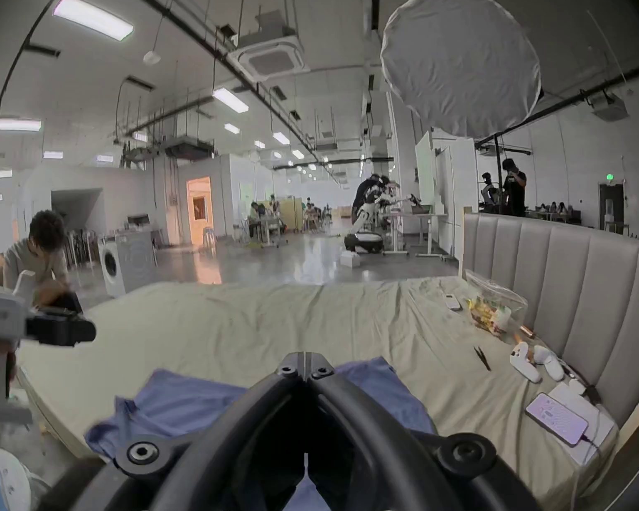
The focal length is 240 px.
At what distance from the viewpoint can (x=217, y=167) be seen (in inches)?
272.35

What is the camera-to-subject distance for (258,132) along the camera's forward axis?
7.466m

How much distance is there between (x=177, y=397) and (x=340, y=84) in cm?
826.3

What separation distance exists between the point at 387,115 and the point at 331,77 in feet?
7.021

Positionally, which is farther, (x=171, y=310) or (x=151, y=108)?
(x=151, y=108)

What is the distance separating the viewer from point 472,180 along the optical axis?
236.8cm

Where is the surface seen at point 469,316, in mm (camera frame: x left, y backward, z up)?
(-555, -745, -223)

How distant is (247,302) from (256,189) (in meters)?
7.559

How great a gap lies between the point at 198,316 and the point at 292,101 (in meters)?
8.392

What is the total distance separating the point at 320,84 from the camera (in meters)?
6.269

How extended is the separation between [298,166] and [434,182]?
5045 millimetres

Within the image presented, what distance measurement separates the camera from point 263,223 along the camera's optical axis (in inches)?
263.16

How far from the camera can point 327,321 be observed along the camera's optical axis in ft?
2.713

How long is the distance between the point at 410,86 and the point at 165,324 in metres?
1.662

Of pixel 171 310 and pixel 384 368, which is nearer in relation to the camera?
pixel 384 368

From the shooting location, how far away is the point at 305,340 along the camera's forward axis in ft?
2.309

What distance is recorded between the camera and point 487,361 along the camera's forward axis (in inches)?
19.43

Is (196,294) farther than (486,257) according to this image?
Yes

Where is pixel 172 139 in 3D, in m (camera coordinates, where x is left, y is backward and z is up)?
(4.386, -5.618, 3.522)

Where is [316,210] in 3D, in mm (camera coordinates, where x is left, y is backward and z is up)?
(79, -7411, 1447)

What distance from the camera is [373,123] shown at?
682.0 cm

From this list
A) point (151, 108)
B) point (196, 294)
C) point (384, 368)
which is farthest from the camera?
point (151, 108)

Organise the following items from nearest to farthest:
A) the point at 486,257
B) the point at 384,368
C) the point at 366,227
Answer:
1. the point at 384,368
2. the point at 486,257
3. the point at 366,227
